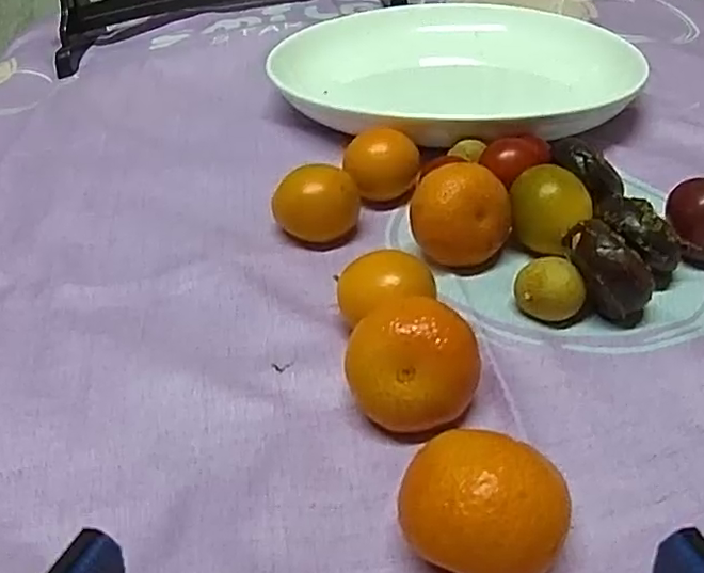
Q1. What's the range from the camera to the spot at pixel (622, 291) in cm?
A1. 22.8cm

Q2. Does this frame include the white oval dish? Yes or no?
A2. Yes

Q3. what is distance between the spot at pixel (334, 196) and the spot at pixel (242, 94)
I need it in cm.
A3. 21.3cm

